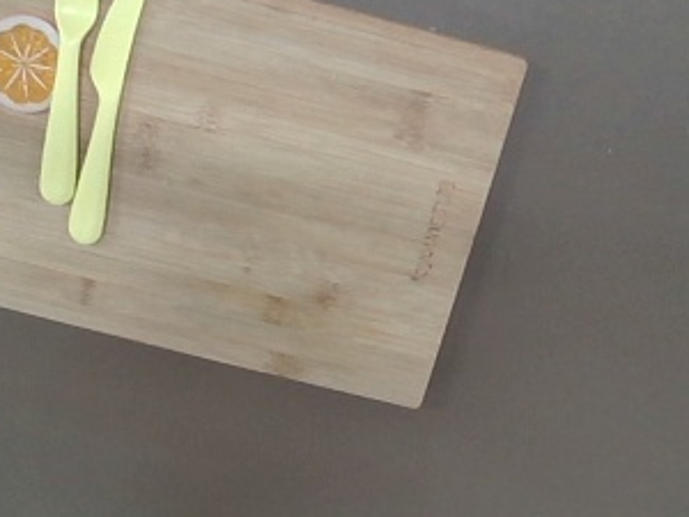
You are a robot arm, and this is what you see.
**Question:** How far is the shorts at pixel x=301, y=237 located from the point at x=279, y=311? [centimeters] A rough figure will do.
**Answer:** no shorts in view

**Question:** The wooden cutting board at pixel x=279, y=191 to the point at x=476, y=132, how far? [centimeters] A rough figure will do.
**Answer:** 13 cm

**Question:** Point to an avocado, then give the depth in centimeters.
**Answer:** no avocado in this image

